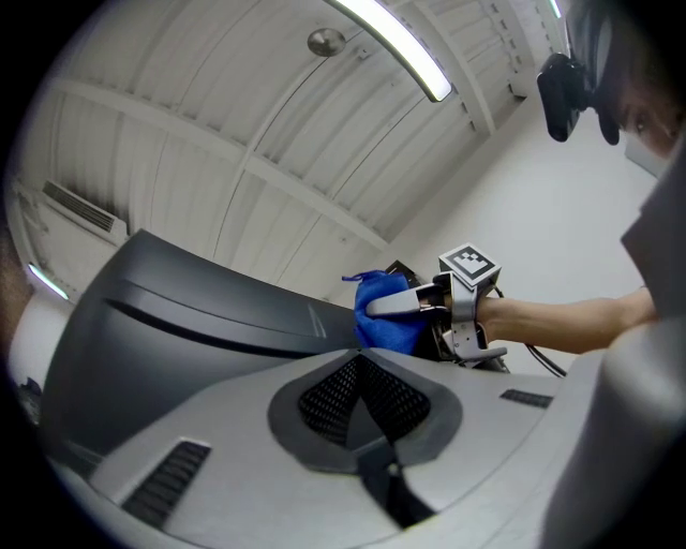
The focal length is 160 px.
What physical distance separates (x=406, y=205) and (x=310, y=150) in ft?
3.556

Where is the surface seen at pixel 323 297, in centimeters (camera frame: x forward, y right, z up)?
(221.5, -33.5, -35.7)

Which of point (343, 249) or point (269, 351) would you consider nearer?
point (269, 351)

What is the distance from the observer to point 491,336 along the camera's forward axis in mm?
154

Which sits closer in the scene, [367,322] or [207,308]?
[207,308]

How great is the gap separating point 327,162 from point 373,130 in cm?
45.6

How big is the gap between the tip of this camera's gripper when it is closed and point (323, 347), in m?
0.098

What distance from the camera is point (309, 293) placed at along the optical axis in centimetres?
208.8

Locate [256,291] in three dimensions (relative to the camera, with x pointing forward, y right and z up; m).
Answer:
(0.209, -0.127, -0.027)

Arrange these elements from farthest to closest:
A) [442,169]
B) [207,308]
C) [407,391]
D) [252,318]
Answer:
[442,169] → [252,318] → [207,308] → [407,391]

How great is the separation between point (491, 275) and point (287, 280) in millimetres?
1901

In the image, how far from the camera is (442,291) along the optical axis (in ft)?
0.640

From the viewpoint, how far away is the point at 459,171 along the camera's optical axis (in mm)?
1229

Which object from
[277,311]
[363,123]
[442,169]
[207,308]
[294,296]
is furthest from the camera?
[442,169]

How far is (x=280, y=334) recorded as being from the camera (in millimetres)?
168

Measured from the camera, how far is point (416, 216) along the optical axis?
1.481m

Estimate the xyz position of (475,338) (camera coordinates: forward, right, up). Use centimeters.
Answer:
(14.7, 14.5, -7.5)

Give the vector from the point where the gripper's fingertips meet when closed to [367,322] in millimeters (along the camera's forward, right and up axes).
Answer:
(102, 19, -15)

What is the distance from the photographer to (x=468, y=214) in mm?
1083

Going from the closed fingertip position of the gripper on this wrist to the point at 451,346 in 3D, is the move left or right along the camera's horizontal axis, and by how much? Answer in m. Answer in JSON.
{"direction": "right", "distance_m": 0.114}

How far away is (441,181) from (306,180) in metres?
1.294

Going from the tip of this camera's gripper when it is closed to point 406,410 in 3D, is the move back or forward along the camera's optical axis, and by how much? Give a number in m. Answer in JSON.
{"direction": "back", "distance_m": 0.047}

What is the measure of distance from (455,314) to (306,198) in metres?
1.293

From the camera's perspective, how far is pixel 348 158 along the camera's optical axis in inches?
45.30

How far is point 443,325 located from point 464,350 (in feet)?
0.161

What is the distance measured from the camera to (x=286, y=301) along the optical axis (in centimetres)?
23.4

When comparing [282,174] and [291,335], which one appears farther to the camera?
[282,174]
